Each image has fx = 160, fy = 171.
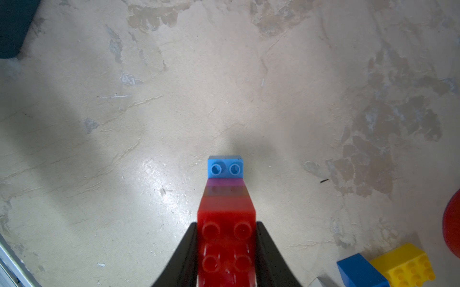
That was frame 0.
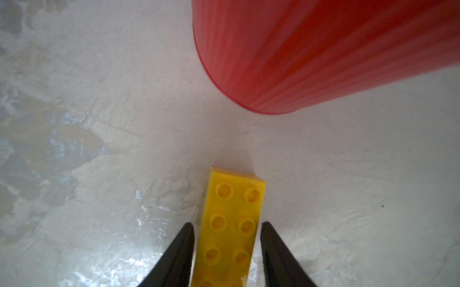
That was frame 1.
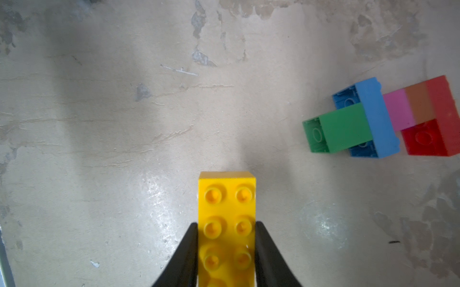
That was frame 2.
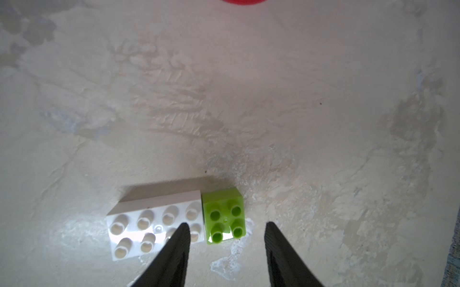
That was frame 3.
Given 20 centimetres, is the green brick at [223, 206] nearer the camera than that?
yes
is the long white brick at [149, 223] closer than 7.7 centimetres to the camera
no
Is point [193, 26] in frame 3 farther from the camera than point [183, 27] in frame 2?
no
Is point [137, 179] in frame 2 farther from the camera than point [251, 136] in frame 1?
yes
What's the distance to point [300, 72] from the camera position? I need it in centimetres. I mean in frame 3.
15
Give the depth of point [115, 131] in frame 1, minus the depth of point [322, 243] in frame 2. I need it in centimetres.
-7
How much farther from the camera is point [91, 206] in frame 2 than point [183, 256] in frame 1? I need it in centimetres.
9
